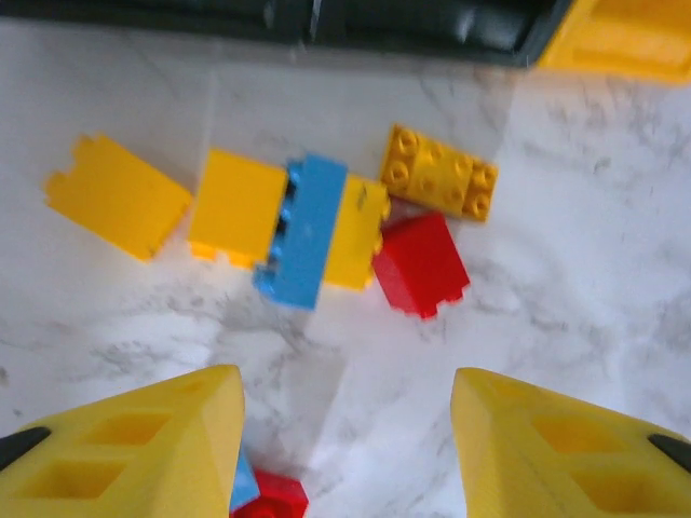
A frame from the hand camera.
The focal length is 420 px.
[request] A pointer held at the small blue brick located at (292, 275) should indicate the red lego located at (418, 267). Which way in the image does it aim horizontally, right or left?
[1] left
[2] right
[reply] 2
[request] Would pushing the small blue brick located at (292, 275) to the left, as seen from the camera, move it toward the red lego located at (418, 267)?
[1] no
[2] yes
[reply] 1
